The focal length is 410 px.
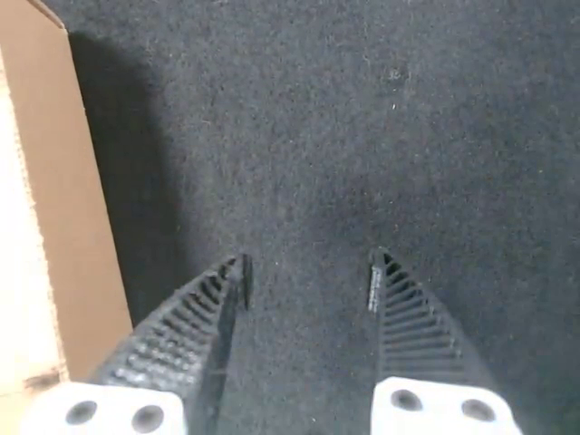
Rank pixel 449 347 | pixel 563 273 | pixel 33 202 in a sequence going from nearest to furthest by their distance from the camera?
pixel 449 347 → pixel 33 202 → pixel 563 273

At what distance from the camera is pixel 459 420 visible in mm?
73

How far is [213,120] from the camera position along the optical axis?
0.18m

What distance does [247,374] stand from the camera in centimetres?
17.3

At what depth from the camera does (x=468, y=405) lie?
77 millimetres

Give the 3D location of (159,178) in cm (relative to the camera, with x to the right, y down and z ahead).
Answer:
(-6.2, -1.8, 18.3)

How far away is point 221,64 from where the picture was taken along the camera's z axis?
186 mm

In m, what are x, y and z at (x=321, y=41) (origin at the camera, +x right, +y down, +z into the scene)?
(0.011, -0.080, 0.185)

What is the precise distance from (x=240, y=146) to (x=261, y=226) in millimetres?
37

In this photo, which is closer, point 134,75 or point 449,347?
point 449,347

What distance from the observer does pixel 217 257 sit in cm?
17.8

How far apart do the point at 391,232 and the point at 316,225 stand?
3.2 cm

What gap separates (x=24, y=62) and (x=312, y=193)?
0.375ft

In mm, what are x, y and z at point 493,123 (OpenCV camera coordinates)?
(85, -41, 178)

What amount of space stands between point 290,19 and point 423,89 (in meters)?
0.07

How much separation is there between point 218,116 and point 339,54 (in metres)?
0.06

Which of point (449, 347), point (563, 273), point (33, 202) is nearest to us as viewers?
point (449, 347)

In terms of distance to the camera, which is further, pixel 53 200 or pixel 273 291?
pixel 273 291

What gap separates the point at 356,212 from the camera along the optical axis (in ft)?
0.58

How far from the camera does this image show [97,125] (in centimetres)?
18.5

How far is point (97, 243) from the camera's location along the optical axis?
0.532 ft

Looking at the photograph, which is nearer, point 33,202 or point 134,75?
point 33,202

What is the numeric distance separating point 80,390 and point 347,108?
14.6 centimetres
